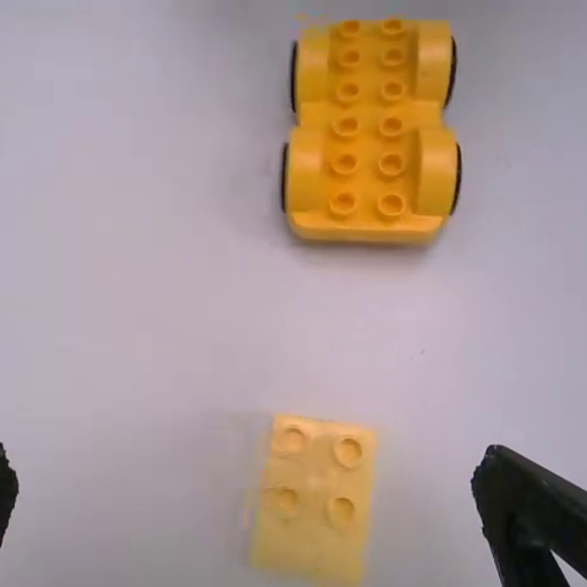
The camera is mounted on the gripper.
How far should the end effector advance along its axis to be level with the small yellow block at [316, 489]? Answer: Roughly 1 in
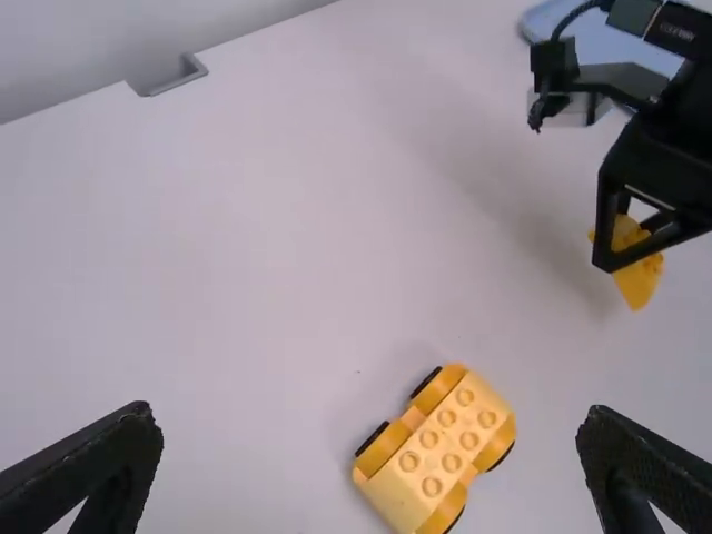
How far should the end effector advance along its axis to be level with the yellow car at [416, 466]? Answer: Roughly 3 in
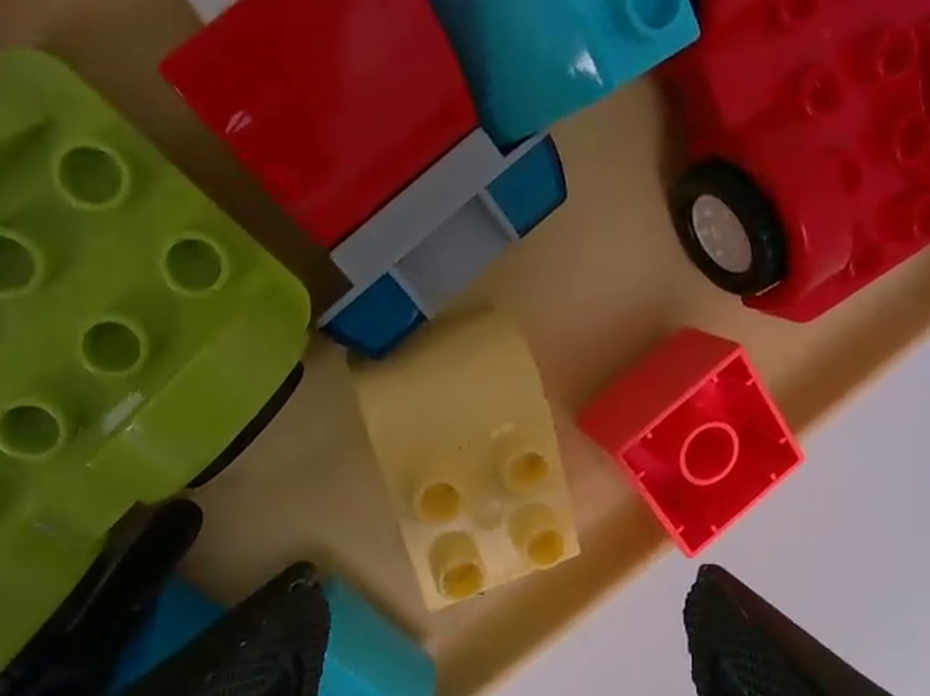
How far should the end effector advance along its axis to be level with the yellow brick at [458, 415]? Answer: Roughly 1 in
